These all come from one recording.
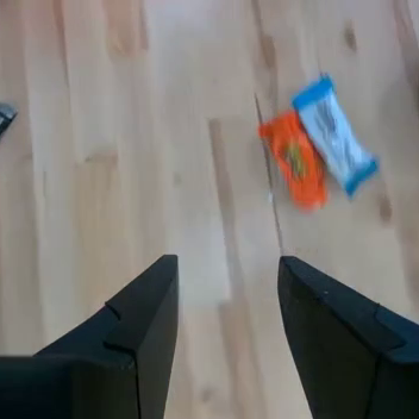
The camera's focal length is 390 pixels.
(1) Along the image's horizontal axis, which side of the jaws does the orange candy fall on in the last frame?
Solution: Right.
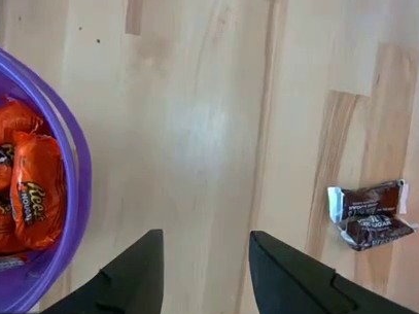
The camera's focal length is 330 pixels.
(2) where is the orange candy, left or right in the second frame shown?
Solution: Left.
